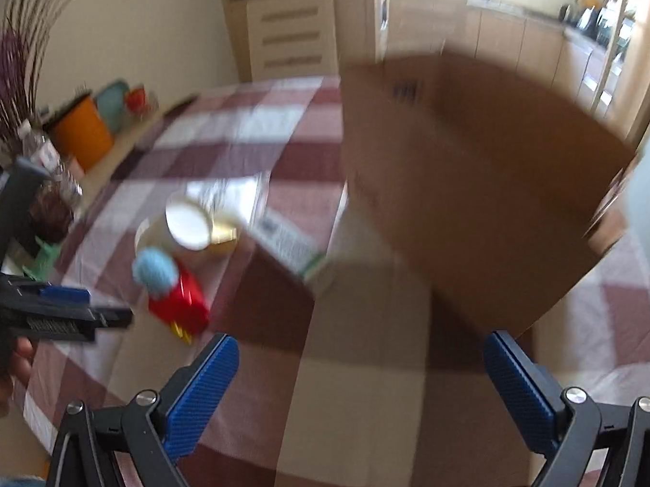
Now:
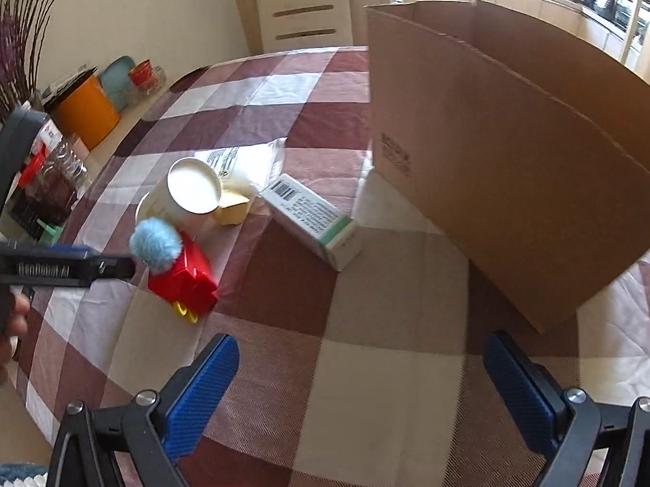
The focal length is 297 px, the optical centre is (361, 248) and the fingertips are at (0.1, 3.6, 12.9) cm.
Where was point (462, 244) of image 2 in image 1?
[424, 274]
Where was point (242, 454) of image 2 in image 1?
[231, 457]
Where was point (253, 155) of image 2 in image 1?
[241, 189]
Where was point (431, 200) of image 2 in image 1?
[397, 235]
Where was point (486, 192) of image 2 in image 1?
[439, 232]
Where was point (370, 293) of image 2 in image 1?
[343, 318]
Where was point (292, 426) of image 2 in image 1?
[275, 433]
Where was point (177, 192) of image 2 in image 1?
[175, 230]
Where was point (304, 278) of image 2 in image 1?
[285, 305]
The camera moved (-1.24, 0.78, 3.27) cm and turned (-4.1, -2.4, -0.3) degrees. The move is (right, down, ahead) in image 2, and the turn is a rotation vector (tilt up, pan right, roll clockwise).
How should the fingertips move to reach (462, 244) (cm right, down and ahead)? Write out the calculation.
Match in image 1: (424, 274)
Lens distortion: too large to triangulate
Depth by eye: about 23.3 cm
Right of the camera: about 8.2 cm
Down from the camera: about -0.3 cm
Offset = (right, down, depth) - fingertips = (8.2, -0.3, 23.3) - (0.1, 3.6, 12.9) = (8.1, -3.9, 10.4) cm
Between the fingers? no
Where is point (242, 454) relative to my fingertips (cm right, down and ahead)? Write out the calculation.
Match in image 1: (231, 457)
Lens distortion: too large to triangulate
Depth by eye: about 16.5 cm
Right of the camera: about -8.7 cm
Down from the camera: about 15.1 cm
Offset = (right, down, depth) - fingertips = (-8.7, 15.1, 16.5) - (0.1, 3.6, 12.9) = (-8.8, 11.5, 3.6) cm
Between the fingers? no
